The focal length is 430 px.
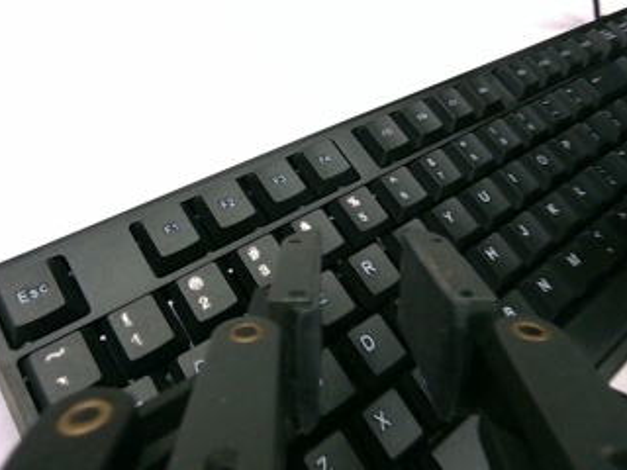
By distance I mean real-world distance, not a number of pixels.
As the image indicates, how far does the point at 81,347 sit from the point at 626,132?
0.233 m

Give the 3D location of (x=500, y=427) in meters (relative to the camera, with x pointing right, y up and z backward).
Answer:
(0.030, -0.031, -0.066)

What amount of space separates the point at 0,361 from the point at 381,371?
0.097 m

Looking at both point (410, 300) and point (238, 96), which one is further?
point (238, 96)

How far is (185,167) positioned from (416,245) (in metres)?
0.104

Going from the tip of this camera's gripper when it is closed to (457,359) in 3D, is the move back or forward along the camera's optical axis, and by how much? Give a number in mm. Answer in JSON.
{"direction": "back", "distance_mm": 38}

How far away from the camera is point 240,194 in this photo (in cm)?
13.5

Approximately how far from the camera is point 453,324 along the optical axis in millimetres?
73

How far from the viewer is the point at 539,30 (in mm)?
254

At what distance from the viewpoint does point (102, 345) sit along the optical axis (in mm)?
113

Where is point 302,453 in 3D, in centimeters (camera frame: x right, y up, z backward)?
(-0.3, -5.7, -11.0)

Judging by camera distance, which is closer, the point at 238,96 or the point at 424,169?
the point at 424,169

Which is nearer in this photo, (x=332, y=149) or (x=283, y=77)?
(x=332, y=149)

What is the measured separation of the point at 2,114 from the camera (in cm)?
15.8

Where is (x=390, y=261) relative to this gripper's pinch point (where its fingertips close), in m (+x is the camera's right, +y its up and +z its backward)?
(0.012, -0.001, -0.027)

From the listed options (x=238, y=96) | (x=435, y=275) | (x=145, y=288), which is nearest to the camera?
(x=435, y=275)

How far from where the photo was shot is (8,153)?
15.2 cm

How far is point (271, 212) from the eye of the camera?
0.137m

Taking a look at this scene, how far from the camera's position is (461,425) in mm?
118

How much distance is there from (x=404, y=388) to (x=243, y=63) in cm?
15.4

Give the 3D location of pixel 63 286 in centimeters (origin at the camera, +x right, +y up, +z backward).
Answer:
(-6.6, -1.4, -11.5)

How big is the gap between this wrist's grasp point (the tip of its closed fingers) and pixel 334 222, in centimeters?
3.3

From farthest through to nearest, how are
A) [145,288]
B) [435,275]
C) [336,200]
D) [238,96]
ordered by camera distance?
[238,96]
[336,200]
[145,288]
[435,275]

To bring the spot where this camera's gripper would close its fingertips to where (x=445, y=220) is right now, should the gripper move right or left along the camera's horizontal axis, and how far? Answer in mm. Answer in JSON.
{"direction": "right", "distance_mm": 33}

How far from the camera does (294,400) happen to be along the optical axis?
0.256 feet

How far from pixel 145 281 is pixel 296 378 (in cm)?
6.4

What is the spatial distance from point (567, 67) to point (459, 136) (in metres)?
0.085
